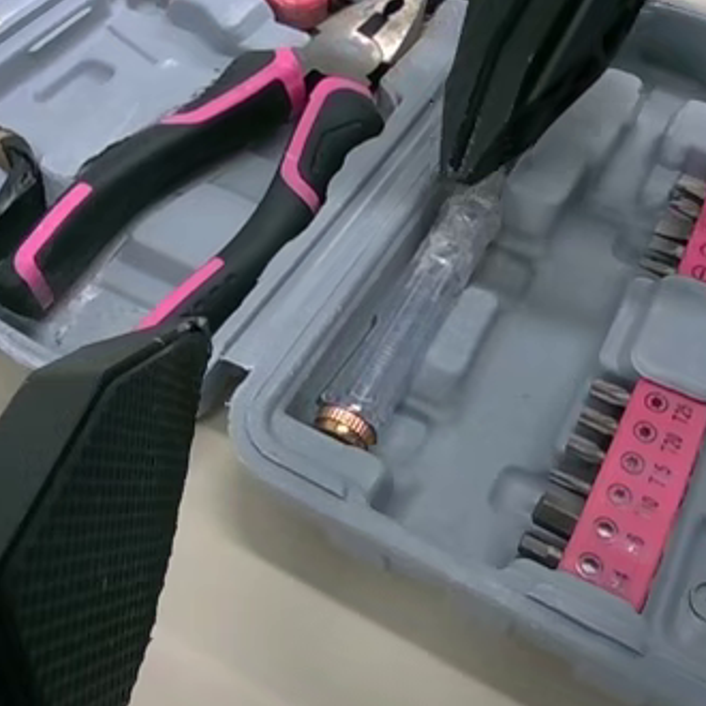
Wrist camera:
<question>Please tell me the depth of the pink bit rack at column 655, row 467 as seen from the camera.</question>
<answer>16 cm.</answer>
